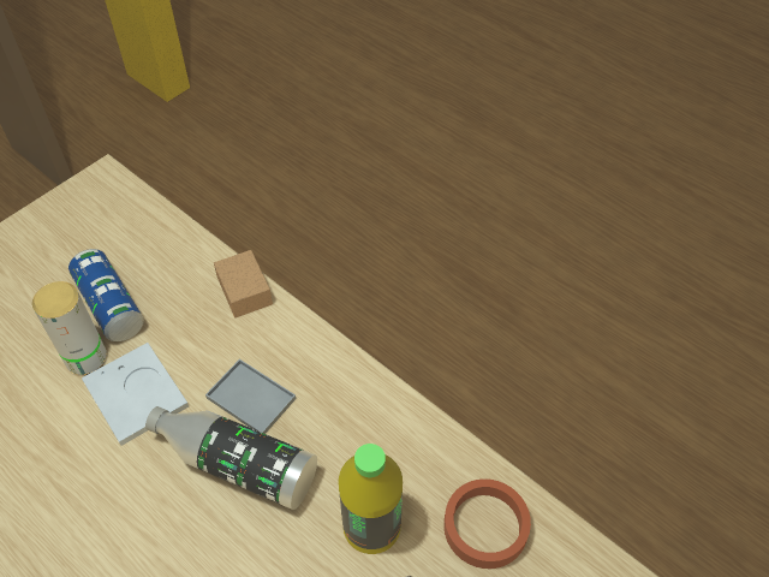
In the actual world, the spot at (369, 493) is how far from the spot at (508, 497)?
around 20 cm

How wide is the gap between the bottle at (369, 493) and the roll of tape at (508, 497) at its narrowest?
around 5 cm

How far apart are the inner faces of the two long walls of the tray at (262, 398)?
around 6 cm

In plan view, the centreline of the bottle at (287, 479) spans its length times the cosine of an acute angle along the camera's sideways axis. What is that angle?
around 24°

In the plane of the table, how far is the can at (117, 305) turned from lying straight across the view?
around 56°

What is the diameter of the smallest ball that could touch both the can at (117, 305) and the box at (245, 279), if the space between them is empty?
around 11 cm

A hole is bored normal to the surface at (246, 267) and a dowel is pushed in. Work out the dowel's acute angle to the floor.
around 90°

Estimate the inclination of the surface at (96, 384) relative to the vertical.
around 90°

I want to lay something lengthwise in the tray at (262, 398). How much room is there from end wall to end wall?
around 9 cm

